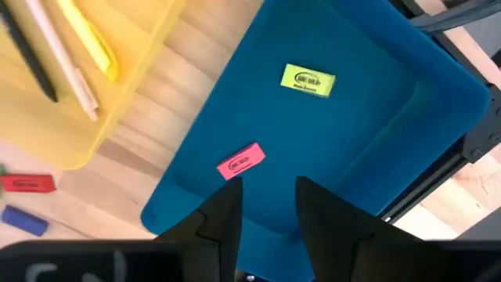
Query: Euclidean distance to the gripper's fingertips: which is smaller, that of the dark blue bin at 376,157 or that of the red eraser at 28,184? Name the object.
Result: The dark blue bin.
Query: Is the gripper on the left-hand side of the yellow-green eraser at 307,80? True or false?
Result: True.
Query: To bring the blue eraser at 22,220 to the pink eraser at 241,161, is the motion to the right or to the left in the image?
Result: Right.
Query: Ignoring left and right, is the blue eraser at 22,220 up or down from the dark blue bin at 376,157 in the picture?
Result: Down.
